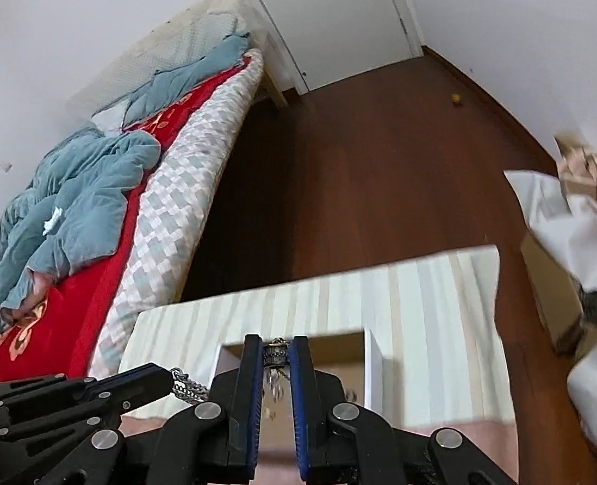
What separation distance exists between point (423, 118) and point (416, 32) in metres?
0.956

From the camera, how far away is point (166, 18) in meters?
1.759

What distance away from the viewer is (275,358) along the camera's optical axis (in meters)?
0.127

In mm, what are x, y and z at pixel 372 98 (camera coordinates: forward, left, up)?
(1790, -438, 834)

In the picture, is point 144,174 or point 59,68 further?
point 59,68

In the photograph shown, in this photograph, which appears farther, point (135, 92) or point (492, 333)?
point (135, 92)

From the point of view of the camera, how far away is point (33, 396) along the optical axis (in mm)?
132

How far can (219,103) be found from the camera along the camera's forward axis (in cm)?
126.0

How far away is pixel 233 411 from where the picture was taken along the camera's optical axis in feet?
0.252

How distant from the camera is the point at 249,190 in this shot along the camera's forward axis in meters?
1.622

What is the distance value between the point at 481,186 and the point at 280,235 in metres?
0.783

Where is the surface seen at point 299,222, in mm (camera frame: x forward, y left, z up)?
(1308, -6, 79)

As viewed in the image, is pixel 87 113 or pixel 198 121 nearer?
pixel 198 121

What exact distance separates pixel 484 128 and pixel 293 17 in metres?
1.400

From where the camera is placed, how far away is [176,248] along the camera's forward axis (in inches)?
28.65

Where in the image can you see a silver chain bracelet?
(188, 388)

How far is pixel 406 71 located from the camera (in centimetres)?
188.3

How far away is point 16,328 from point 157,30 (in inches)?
77.75
